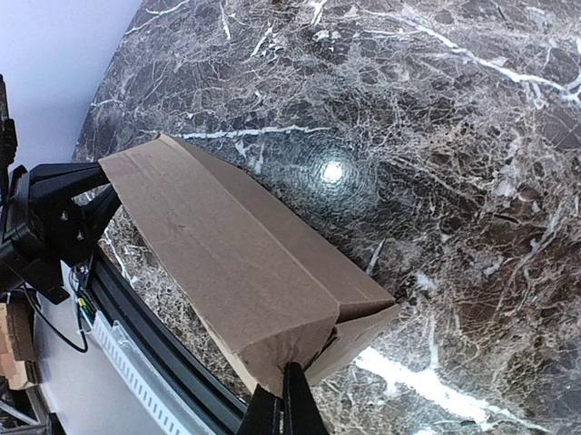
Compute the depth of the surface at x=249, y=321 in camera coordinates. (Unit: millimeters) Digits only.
100
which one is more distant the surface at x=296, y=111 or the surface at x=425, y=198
surface at x=296, y=111
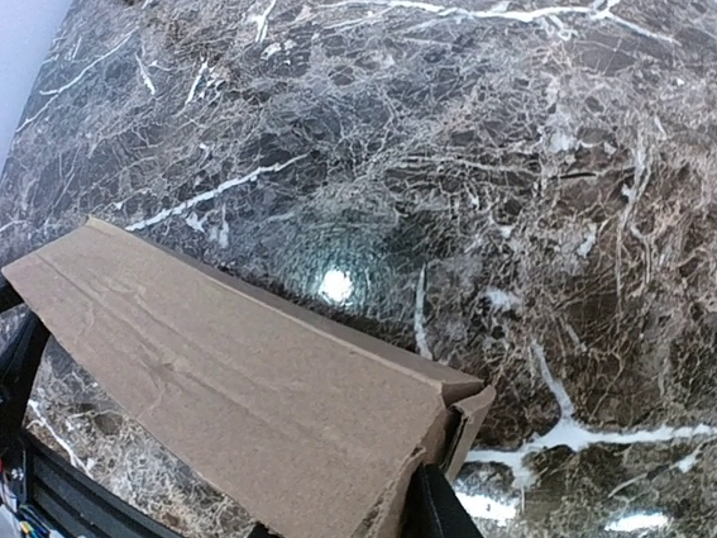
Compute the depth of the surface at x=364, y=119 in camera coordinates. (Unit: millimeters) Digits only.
230
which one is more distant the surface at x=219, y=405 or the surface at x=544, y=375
surface at x=544, y=375
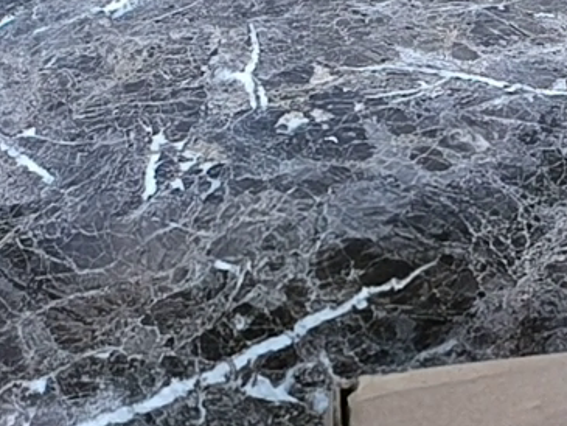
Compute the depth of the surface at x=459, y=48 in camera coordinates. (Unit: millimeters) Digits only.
287
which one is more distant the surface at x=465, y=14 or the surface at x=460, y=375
surface at x=465, y=14
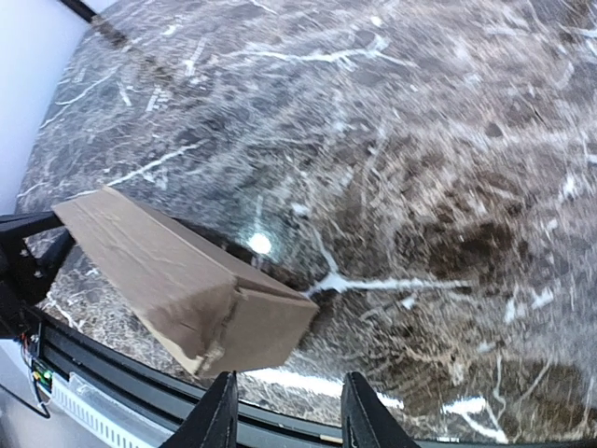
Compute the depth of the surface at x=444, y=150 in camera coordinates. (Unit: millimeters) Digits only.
228
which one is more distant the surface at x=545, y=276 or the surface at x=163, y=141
surface at x=163, y=141
